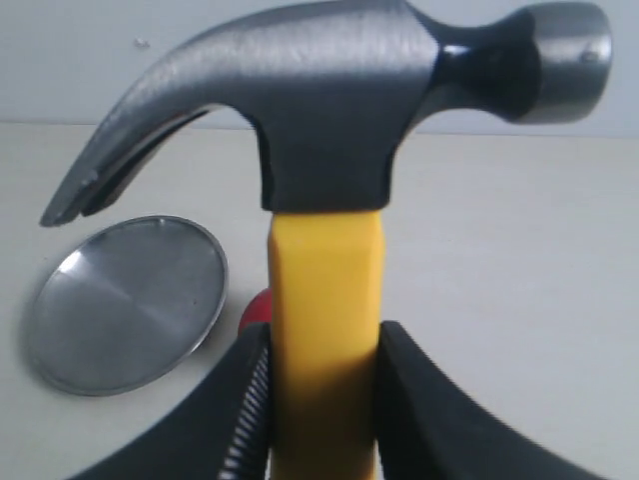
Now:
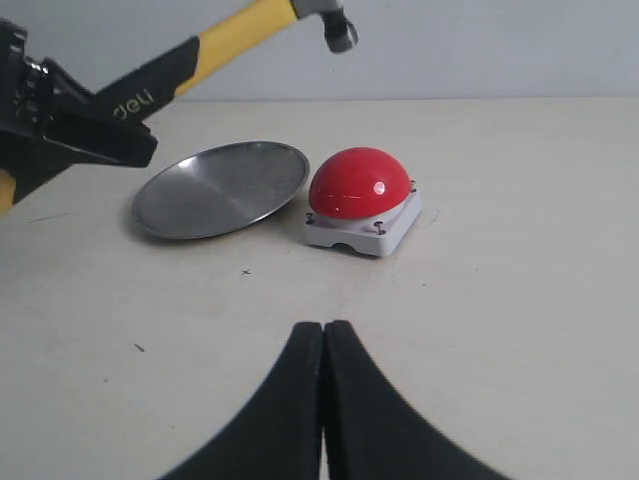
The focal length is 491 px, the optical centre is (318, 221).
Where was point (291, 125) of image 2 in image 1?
[189, 176]
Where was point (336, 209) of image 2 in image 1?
hidden
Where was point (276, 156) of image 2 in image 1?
[182, 238]
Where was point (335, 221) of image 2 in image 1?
hidden
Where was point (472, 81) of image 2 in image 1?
hidden
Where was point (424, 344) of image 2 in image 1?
out of view
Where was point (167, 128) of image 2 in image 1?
[38, 183]
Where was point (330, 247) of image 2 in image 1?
hidden
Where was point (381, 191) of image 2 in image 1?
hidden
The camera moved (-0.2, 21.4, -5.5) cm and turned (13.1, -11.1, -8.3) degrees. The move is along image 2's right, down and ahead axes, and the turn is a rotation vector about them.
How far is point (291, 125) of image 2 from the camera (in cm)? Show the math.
Match in image 1: (189, 176)
Lens distortion: small
Corrected for the turn = (189, 176) rotated by (-13.1, 11.1, 8.3) degrees = (286, 278)
Disparity in y = 278 - 125 = 153 px
Pixels from centre = 278 - 221 = 57 px
Depth = (focal length * move down - pixels from centre * move ahead) / disparity = (491 * 21.4 - 57 * (-5.5)) / 153 = (10507.4 - (-313.5)) / 153 = 10820.9 / 153 = 70.7 cm
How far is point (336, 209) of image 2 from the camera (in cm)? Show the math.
Match in image 1: hidden, so can't triangulate
Depth ≈ 41.9 cm
